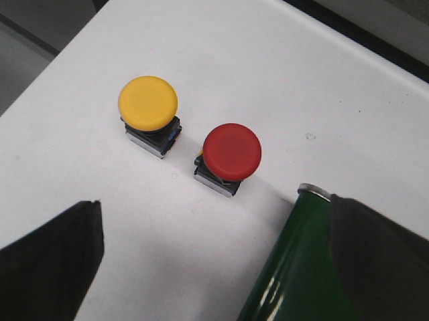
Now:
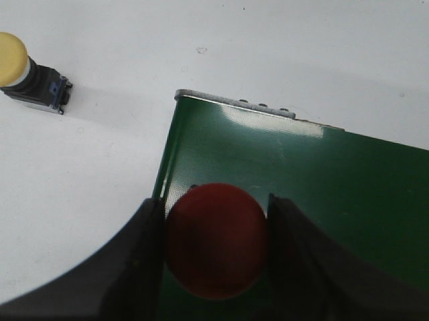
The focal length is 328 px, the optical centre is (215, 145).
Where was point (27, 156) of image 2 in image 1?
[113, 184]
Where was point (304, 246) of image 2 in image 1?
on the gripper
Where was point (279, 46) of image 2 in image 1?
[386, 158]
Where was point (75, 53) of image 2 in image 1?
[189, 98]
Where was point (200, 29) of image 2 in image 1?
[313, 116]
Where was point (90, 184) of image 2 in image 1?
[165, 235]
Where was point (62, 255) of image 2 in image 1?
[115, 302]
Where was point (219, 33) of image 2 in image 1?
[331, 125]
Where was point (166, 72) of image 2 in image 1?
[270, 146]
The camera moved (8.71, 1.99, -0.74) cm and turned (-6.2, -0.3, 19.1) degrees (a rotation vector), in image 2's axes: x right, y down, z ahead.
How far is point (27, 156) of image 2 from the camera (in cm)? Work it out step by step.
Match in image 1: (113, 184)
Lens distortion: small
Without the rotation = (113, 184) rotated by (6.2, 0.3, -19.1) degrees = (128, 179)
Parallax in x = 128 − 27 = 101 px
Pixels from centre = 128 − 215 = -87 px
Depth = (focal length × move right − pixels from centre × move ahead) ÷ parallax = (328 × 8.71 − (-87) × (-0.74)) ÷ 101 = (2856.88 − 64.38) ÷ 101 = 2792.5 ÷ 101 = 27.6 cm
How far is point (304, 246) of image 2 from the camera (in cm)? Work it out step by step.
Match in image 1: it moves with the camera, so can't triangulate
Depth by eye ≈ 8.7 cm
